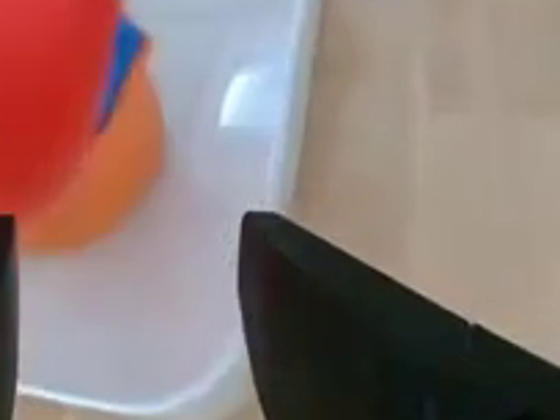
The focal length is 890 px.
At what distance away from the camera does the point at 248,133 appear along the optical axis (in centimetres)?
29.3

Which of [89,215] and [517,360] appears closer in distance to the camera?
[517,360]

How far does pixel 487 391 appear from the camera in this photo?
2.77 inches

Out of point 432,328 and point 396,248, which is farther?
point 396,248

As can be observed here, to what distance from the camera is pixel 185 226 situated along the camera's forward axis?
0.283 meters

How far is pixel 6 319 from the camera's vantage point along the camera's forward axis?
0.088m

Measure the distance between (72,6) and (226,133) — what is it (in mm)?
166

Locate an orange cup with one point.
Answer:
[86, 182]

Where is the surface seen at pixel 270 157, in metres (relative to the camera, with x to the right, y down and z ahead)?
(-0.004, -0.017, 0.289)

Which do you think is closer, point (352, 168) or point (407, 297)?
point (407, 297)

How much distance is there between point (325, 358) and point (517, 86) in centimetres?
22.2

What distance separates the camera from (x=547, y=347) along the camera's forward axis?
0.862 feet

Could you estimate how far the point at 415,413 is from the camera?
0.071 metres

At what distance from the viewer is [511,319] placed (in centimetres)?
26.6

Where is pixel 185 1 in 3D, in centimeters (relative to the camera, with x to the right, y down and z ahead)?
(-3.3, -7.4, 31.4)

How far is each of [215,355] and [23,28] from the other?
15.8 centimetres

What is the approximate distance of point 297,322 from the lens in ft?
0.296

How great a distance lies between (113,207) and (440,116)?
103 millimetres
